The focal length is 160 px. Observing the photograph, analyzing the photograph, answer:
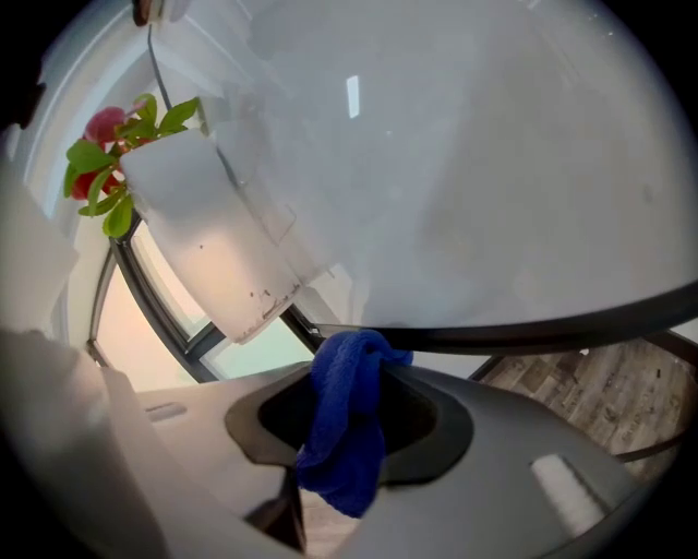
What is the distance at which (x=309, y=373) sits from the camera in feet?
0.256

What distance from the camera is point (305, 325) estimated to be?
184 millimetres

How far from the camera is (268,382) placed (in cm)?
6.4

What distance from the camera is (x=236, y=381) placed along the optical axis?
61 millimetres

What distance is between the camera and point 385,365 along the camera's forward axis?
8.6 cm

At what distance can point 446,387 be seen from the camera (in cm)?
6.0

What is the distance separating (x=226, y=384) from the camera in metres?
0.057

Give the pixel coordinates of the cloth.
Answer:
(340, 449)

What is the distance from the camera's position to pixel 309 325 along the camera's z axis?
7.16 inches
